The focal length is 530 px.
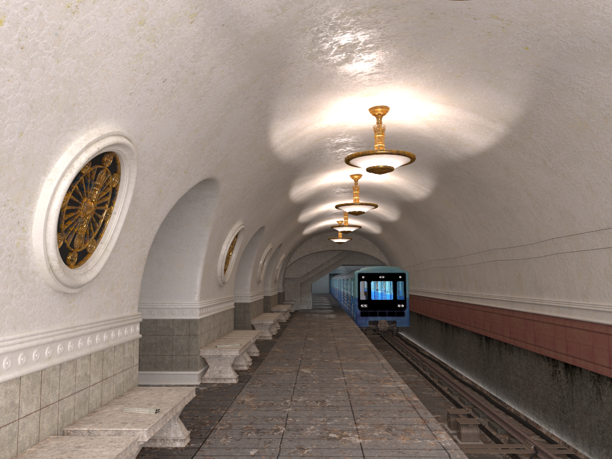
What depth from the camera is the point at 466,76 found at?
6.14m

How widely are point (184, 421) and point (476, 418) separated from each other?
6.29 metres

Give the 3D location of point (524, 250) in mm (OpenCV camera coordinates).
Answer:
(3829, 361, 9290)

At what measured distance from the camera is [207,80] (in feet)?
14.9

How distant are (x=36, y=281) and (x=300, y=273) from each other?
79.4ft

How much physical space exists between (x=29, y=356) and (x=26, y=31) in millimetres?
1979

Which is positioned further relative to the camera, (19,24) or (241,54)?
(241,54)

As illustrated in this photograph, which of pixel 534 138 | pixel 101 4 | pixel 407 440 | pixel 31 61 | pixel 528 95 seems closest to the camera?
pixel 31 61

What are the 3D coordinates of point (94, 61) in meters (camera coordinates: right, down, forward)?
(-1.25, -0.99, 3.13)

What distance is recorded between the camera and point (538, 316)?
908 cm

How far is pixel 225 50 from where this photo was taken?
4.34 meters

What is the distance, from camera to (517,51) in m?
5.26

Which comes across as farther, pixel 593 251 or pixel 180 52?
pixel 593 251

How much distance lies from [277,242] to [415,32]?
40.2 feet

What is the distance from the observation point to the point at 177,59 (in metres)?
3.91

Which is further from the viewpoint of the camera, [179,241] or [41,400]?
[179,241]

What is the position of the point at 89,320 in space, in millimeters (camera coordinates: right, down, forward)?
(-1736, 730, 4246)

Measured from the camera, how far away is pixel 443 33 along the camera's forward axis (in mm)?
5272

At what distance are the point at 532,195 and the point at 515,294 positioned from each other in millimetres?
2787

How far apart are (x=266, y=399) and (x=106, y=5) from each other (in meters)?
5.35

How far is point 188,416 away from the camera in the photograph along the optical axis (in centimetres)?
609

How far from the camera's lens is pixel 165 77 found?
13.0 ft

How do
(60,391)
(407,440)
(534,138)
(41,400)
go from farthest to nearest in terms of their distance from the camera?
(534,138) > (407,440) > (60,391) > (41,400)
